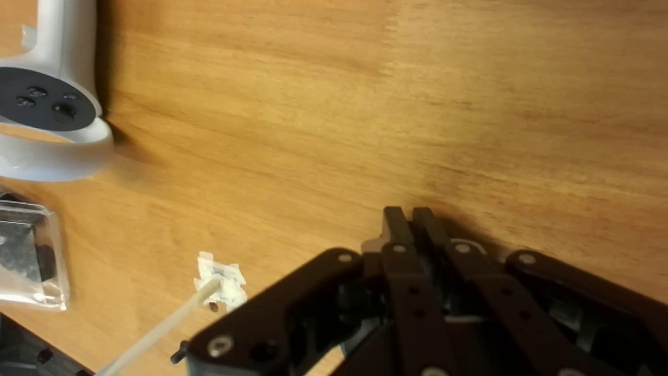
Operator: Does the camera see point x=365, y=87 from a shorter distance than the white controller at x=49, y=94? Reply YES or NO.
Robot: YES
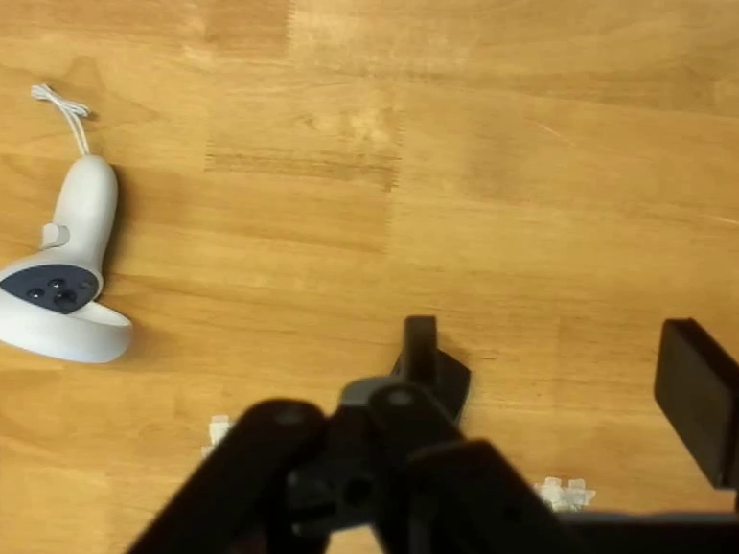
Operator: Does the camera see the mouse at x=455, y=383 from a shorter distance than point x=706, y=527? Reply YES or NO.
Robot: NO
